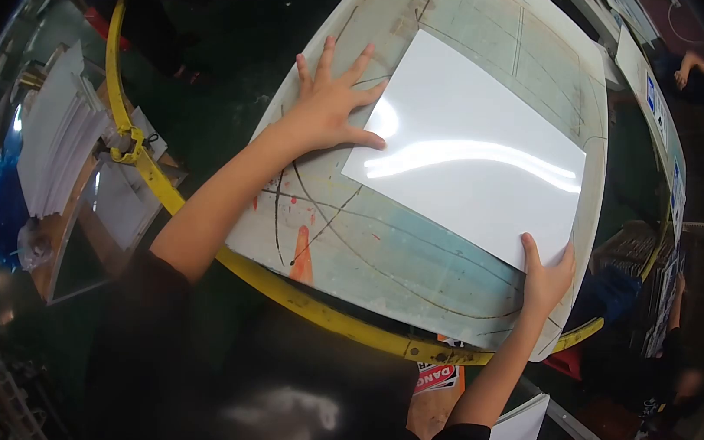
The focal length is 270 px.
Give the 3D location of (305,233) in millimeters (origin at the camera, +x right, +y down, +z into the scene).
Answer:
(-54, 16, 307)

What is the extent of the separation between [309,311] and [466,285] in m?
0.272

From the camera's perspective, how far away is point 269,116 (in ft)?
0.991

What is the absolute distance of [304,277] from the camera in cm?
30.7

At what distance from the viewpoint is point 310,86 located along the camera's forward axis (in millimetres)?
282

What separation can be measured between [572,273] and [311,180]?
15.08 inches

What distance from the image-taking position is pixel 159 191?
421 mm

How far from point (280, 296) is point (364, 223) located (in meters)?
0.236

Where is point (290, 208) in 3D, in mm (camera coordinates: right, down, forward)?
(-71, -14, 306)

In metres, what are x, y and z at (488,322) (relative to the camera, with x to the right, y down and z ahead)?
(0.206, 0.152, 0.341)

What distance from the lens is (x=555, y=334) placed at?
345mm

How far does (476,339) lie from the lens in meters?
0.342

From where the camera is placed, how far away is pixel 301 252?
1.006 ft

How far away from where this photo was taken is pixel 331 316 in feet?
1.478

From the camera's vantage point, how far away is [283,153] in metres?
0.245
